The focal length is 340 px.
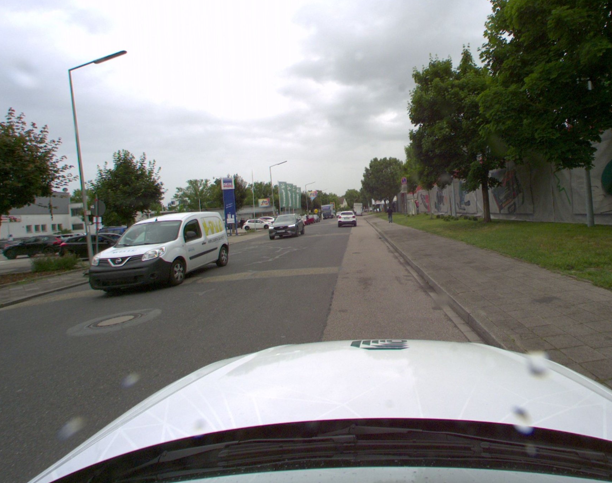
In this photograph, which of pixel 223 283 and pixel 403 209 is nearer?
pixel 223 283

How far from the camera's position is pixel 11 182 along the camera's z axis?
47.2ft

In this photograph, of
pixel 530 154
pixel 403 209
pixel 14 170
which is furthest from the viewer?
pixel 403 209

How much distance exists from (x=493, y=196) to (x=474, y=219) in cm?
191

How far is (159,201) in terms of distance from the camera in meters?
25.8

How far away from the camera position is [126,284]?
888 centimetres

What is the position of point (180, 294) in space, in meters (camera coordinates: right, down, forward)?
(-2.47, 1.04, 7.92)

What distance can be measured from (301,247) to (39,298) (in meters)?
8.58

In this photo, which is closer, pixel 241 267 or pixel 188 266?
pixel 188 266

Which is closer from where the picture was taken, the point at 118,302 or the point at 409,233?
the point at 118,302

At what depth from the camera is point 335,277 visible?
7.89m

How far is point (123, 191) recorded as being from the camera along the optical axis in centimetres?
2417

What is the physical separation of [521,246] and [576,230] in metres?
3.23

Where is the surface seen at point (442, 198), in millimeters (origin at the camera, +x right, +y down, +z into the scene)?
(14081, -4256, 33110)

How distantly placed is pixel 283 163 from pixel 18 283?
3608 centimetres

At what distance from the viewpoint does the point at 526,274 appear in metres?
5.68

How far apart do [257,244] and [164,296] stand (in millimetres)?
13484

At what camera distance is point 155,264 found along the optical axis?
8.89 meters

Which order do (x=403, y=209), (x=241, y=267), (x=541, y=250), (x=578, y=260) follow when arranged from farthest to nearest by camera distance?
(x=403, y=209), (x=241, y=267), (x=541, y=250), (x=578, y=260)

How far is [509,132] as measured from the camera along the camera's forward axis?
795 centimetres

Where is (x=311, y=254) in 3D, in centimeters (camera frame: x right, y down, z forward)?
(31, 45, 1249)

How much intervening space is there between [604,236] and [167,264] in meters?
10.8

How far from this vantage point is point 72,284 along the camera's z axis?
43.7 ft
